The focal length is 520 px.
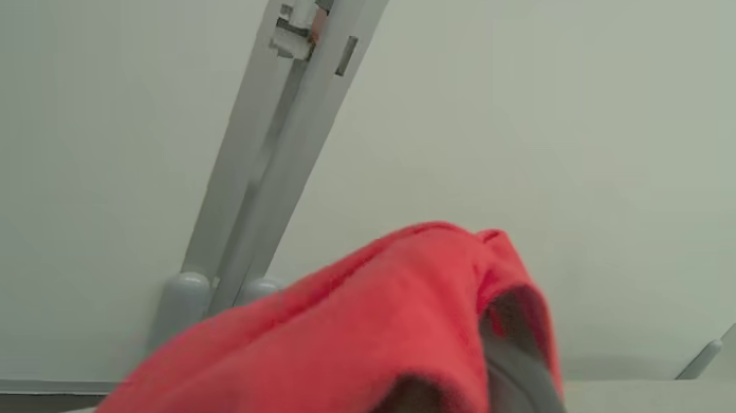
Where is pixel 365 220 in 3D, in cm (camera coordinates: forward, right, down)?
(55.3, -0.1, 1.5)

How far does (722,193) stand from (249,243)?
0.665m

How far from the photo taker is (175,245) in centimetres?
50.8

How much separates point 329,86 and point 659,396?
1.385 feet

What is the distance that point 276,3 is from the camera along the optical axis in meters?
0.417

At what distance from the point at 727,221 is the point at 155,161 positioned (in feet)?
2.606

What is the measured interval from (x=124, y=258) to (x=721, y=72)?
0.669 metres

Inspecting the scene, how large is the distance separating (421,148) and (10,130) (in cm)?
33.2

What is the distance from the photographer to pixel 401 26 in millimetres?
451

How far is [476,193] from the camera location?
1.878 feet

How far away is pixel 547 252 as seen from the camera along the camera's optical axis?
660 mm

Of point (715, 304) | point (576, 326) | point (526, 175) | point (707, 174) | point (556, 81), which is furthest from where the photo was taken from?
point (715, 304)

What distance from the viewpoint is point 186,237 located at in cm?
50.6

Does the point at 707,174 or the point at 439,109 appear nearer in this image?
the point at 439,109

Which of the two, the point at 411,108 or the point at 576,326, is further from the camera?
the point at 576,326

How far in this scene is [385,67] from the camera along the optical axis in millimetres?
467

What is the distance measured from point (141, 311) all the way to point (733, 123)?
733mm

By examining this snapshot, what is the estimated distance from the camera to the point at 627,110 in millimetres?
559

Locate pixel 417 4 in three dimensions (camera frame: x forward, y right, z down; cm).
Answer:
(44.3, 4.3, -17.1)

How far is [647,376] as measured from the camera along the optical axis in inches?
37.99

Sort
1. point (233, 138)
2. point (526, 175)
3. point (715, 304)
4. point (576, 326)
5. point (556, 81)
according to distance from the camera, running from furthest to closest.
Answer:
point (715, 304)
point (576, 326)
point (526, 175)
point (556, 81)
point (233, 138)

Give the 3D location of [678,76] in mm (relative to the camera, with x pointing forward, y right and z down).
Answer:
(546, 351, -149)

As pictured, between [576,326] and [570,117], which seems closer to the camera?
[570,117]
